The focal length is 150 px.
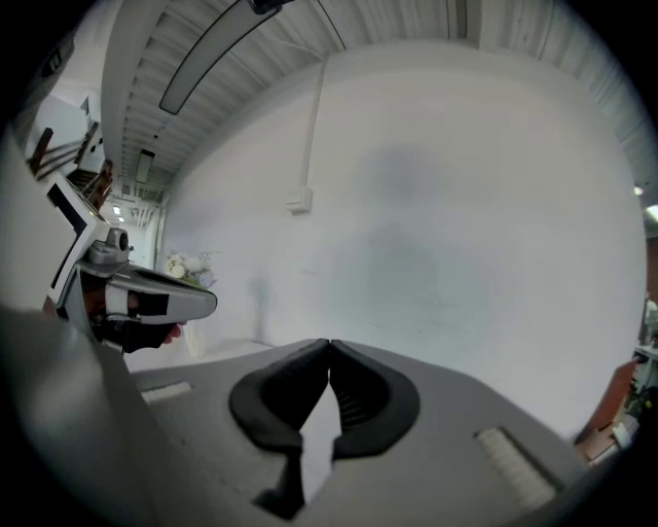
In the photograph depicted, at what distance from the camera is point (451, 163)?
35.0 centimetres

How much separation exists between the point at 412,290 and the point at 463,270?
0.494 feet

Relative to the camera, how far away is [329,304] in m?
0.500

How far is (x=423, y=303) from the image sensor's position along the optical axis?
384mm

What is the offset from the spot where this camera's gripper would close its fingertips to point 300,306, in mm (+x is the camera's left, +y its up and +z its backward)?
(107, -100, -440)

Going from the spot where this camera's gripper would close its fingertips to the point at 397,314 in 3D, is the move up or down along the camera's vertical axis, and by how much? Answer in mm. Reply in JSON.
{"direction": "down", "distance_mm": 90}

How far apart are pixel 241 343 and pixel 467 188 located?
961 mm

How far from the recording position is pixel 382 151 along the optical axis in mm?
441

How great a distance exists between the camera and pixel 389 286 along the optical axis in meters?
0.426

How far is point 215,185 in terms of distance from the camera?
3.015ft

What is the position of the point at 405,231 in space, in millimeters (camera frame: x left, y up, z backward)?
(-210, 95, -412)

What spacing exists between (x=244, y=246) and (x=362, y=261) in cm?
58.4

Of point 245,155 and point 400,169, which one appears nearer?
point 400,169

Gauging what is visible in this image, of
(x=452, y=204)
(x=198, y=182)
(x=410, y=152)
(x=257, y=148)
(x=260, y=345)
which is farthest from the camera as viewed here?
(x=198, y=182)

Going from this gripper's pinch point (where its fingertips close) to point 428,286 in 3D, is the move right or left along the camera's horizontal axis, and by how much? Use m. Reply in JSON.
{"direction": "right", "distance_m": 0.269}

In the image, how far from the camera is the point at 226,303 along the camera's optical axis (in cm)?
75.5

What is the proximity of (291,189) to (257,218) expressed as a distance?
0.219 metres

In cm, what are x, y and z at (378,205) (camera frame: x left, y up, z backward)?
(-14.3, 18.1, -44.6)

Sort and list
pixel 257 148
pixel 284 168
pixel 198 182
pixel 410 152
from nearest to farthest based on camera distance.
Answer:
pixel 410 152
pixel 284 168
pixel 257 148
pixel 198 182

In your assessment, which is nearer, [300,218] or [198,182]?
[300,218]

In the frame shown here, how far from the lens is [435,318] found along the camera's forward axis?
1.202 feet

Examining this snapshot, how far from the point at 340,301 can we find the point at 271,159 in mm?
749

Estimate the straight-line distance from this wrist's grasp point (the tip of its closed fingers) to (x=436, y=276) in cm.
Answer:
39.4

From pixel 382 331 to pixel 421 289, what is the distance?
16.4 cm

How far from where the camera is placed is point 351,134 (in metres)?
0.490

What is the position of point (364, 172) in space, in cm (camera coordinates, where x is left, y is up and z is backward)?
(-10.8, 30.7, -46.7)

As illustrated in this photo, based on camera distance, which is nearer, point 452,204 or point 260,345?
point 452,204
